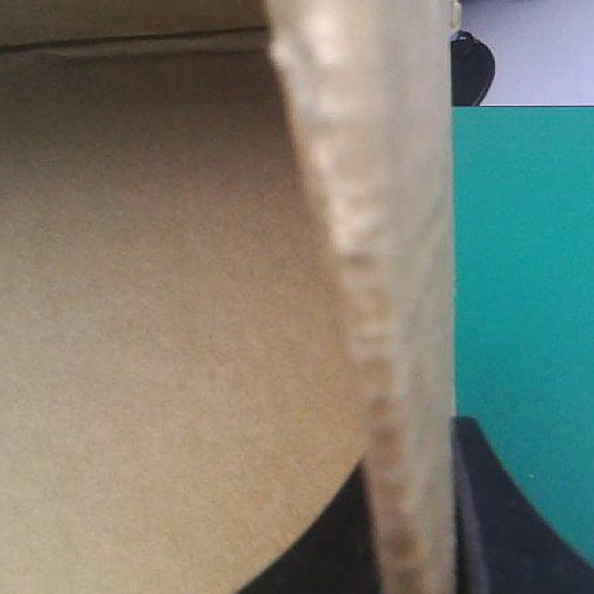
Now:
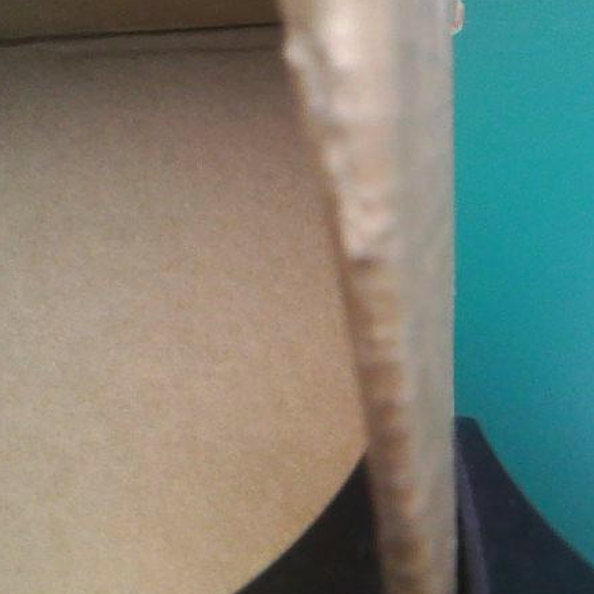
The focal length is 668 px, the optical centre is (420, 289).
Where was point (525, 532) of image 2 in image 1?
on the gripper
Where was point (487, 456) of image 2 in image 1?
on the gripper
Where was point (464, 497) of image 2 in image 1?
on the gripper
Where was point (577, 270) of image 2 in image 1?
out of view
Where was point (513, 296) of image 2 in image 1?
out of view
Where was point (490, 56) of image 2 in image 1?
[574, 166]
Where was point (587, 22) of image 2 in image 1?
out of view
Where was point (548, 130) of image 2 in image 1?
out of view
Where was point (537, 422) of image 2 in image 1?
out of view
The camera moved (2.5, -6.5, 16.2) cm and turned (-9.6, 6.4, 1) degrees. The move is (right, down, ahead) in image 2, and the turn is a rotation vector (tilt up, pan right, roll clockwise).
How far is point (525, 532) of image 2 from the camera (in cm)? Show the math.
In image 1: it moves with the camera, so can't triangulate
Depth: about 8.2 cm
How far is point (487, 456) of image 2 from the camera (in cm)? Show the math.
In image 1: it moves with the camera, so can't triangulate
Depth: about 10.3 cm
